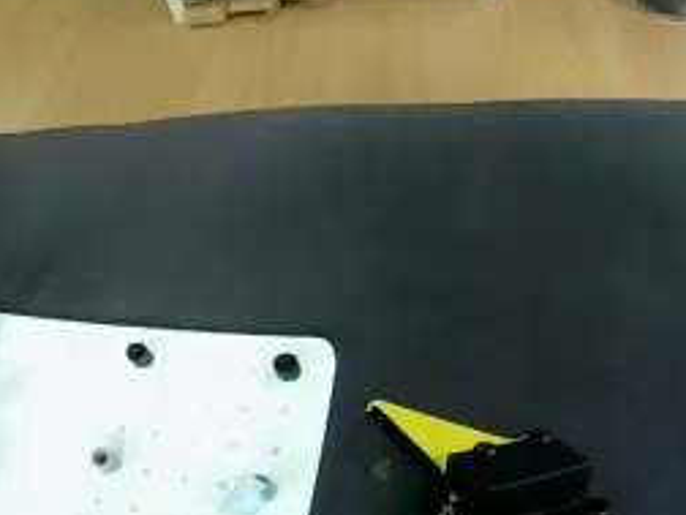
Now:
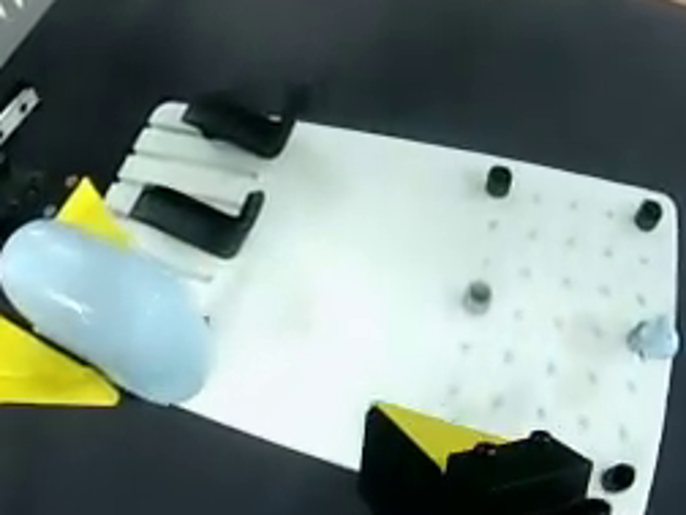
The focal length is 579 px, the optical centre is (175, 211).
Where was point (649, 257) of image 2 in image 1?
[290, 407]
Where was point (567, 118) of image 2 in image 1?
[235, 275]
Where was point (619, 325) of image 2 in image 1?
[246, 478]
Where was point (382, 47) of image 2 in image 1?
[86, 232]
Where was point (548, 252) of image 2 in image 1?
[182, 414]
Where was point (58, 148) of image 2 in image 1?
out of view
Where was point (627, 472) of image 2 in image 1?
out of view
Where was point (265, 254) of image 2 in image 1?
out of view
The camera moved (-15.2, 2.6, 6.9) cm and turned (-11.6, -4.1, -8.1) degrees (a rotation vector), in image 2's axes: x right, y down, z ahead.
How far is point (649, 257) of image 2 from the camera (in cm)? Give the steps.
Same point in image 1: (290, 407)
Lens distortion: too large to triangulate
Depth by eye ≈ 19.6 cm
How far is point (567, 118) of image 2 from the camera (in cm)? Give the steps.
Same point in image 1: (235, 275)
Lens distortion: too large to triangulate
Depth by eye ≈ 25.2 cm
